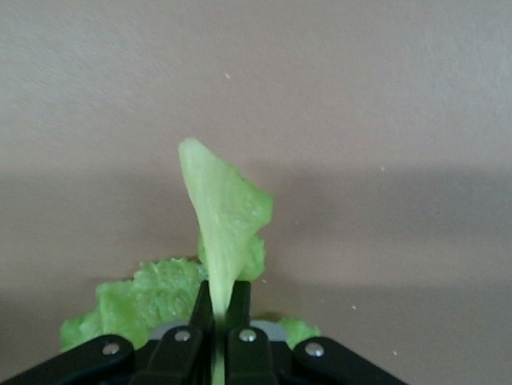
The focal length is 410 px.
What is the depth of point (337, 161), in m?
0.179
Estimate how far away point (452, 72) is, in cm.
17.5
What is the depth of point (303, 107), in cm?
17.7
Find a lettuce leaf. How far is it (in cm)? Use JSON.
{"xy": [222, 205], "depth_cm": 15.5}
